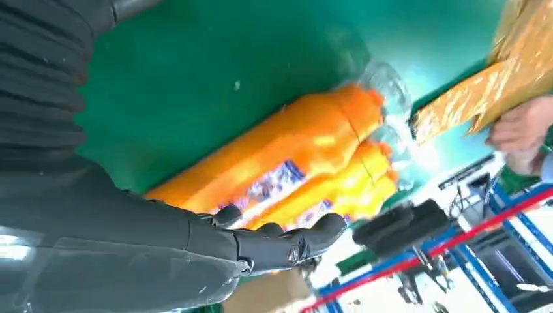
### Kindly provide the distance between the point at 313,87 and the point at 535,94. In cm, please. Use a full sentence.
The Euclidean distance from the point at 313,87 to the point at 535,94 measures 48.5 centimeters.

### Compute the norm of the vector from the point at 140,98 to the point at 273,134. In cm, please. Use a full sentence.
distance from the point at 140,98 to the point at 273,134 is roughly 11.0 centimeters

### Going by depth from the camera, is the point at 313,87 the nearer one relative to the point at 535,94?
yep

### Of the two, the point at 140,98 and the point at 407,106, which is closest to the camera? Use a full sentence.
The point at 140,98 and the point at 407,106 differ in depth, and the closer of them is the point at 140,98.

### So how far away from us is the point at 362,79 in this picture (cm)? Use a full sentence.
The range from the camera to the point at 362,79 is 27.4 centimeters.

### how far between the point at 407,106 and the point at 308,84
In cm, please. Use a full sentence.
The 3D distance between the point at 407,106 and the point at 308,84 comes to 9.8 centimeters.

### How far into the scene is the point at 273,134, counting from the camera (cm)? Use a full sentence.
The camera sees the point at 273,134 at a depth of 25.3 centimeters.

### What is the distance between the camera and the point at 308,84 (cm)? Use a full sentence.
From the viewpoint of this photo, the point at 308,84 is 26.8 centimeters away.

